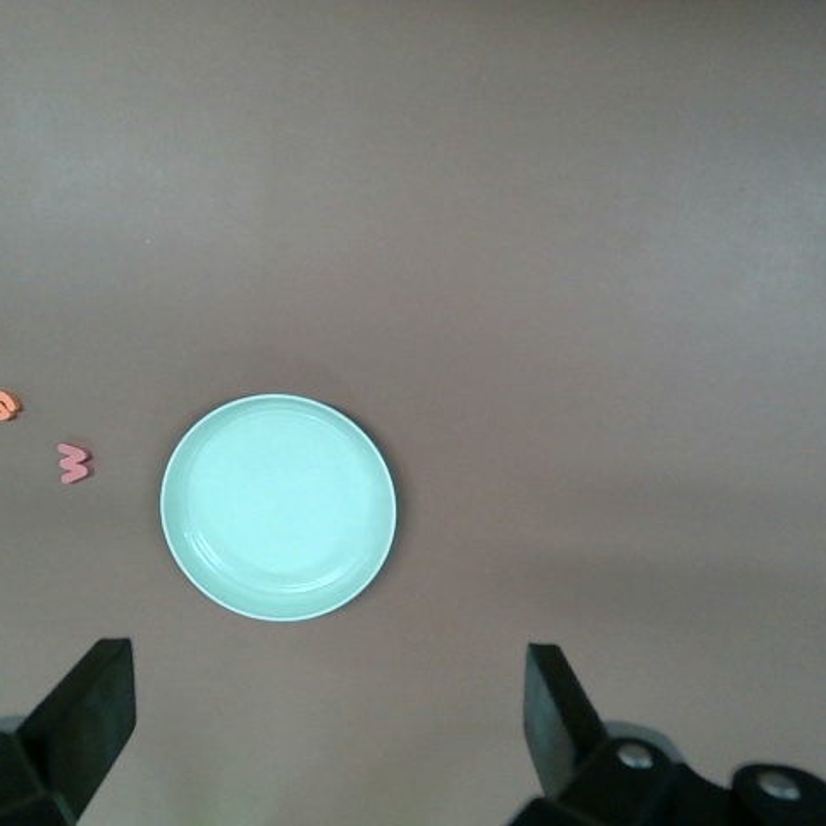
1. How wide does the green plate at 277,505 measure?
About 20.0 cm.
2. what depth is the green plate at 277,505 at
About 58.1 cm.
